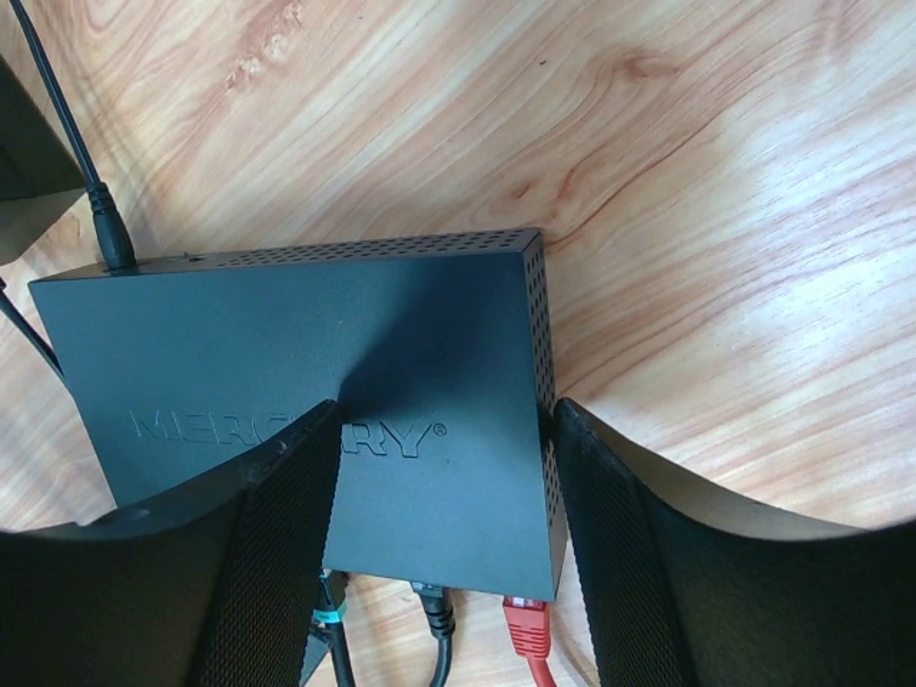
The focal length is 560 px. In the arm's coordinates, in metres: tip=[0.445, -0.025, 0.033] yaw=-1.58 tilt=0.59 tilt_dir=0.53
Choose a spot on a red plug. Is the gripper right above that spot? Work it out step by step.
Red plug: at (525, 614)
Where the gripper would land: (447, 416)
Error right in the image ≈ 0.024 m
Error up in the image ≈ -0.067 m
Image right, in the arm's axes = (cos(yaw), sin(yaw)) = (cos(-1.58), sin(-1.58)) = (-0.009, -1.000)
Image up, in the arm's axes = (-sin(yaw), cos(yaw)) = (1.000, -0.009)
Move = error right × image right + error up × image up = 0.024 × (-0.009, -1.000) + (-0.067) × (1.000, -0.009) = (-0.067, -0.023) m
New position = tip + move = (0.445, -0.025) + (-0.067, -0.023) = (0.378, -0.048) m
Distance to move = √((-0.067)² + (-0.023)²) = 0.071 m
Lined up (within 0.02 m)? 0.071 ≥ 0.02, so no
